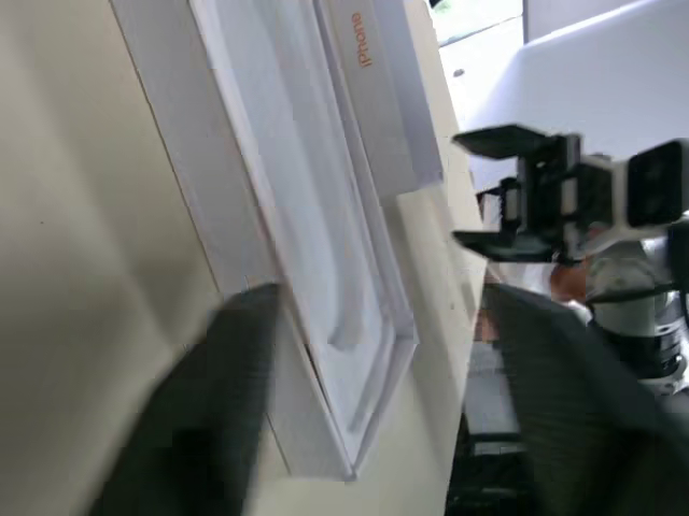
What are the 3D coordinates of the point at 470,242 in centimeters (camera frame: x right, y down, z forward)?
(9.1, -1.2, 30.7)

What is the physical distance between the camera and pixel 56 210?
87 millimetres

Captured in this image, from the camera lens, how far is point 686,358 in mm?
368

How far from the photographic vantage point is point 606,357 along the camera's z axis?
0.07 m

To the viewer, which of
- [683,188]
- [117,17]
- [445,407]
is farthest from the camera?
[445,407]

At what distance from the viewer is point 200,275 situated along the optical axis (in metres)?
0.11

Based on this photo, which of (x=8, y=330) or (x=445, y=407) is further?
(x=445, y=407)

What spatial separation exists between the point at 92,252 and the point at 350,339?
0.10 m

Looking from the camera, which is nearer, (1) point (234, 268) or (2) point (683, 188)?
(1) point (234, 268)

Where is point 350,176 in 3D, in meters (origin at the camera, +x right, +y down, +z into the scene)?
(0.003, -0.041, 0.211)

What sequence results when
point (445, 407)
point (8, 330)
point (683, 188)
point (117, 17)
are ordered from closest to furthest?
point (8, 330)
point (117, 17)
point (683, 188)
point (445, 407)

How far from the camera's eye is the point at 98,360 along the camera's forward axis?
8.9cm

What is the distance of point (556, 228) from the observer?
10.25 inches

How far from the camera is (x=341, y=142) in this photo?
211 mm

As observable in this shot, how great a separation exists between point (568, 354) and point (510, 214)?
0.769ft

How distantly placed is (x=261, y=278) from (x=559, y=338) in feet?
0.24

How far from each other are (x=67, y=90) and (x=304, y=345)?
0.08 metres

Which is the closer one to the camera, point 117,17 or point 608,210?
point 117,17

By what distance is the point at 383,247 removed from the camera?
0.22m

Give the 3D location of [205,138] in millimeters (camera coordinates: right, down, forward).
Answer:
(-36, -31, 108)

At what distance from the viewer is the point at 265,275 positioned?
0.374ft

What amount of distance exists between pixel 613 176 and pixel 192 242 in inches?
9.38

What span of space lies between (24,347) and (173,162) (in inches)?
2.20
